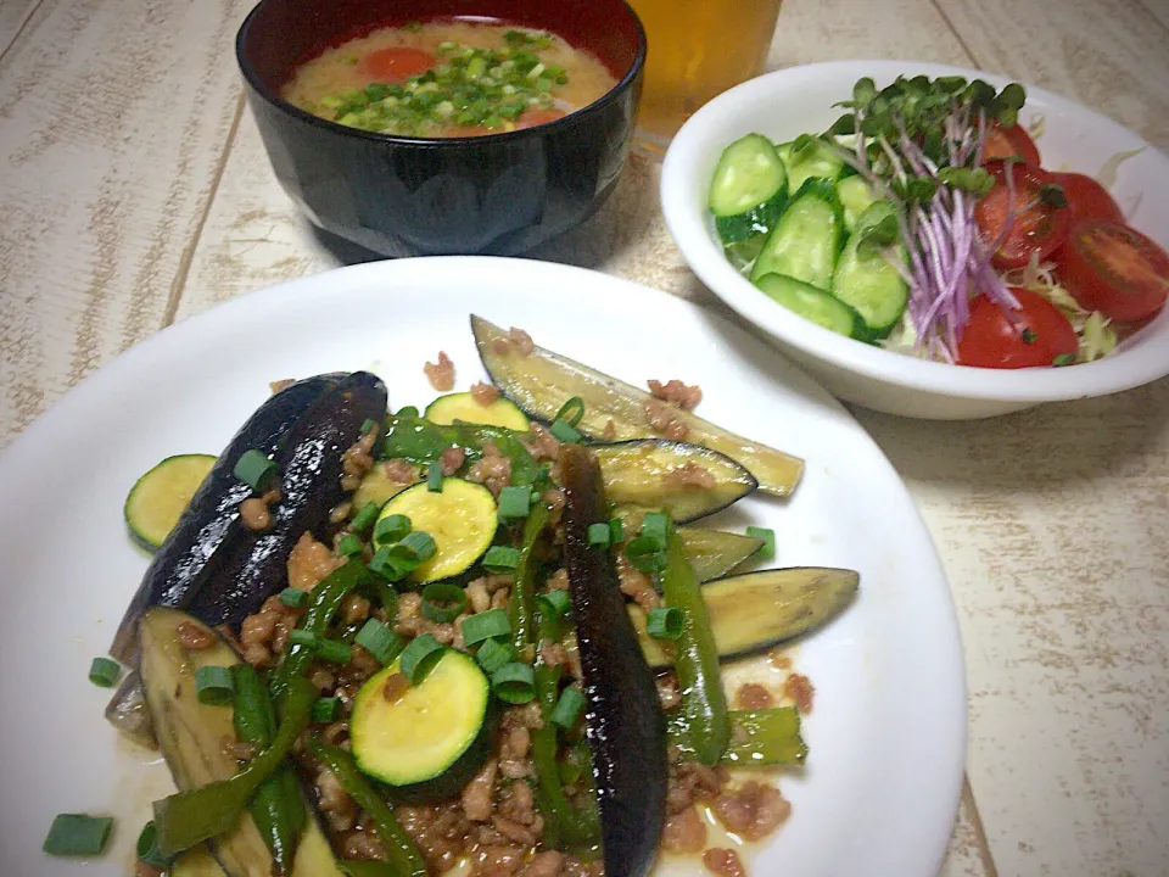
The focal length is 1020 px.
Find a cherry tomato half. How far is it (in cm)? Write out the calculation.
Location: (1016, 334)
Opposite edges: (958, 340), (1074, 330)
Apparent span = √((1074 - 958)² + (340 - 330)²) = 116 px
Real span ≈ 3.3 cm
Distance from the camera = focal length × real span / apparent span = 1020 × 3.3 / 116 = 29.0 cm
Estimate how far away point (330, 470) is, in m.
0.257
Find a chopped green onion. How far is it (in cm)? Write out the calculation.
Location: (78, 834)
Opposite edges: (42, 844), (112, 827)
Apparent span = √((112 - 42)² + (844 - 827)²) = 72 px
Real span ≈ 1.5 cm
Distance from the camera = focal length × real span / apparent span = 1020 × 1.5 / 72 = 21.2 cm
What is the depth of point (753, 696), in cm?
23.9
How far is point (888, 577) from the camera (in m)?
0.249
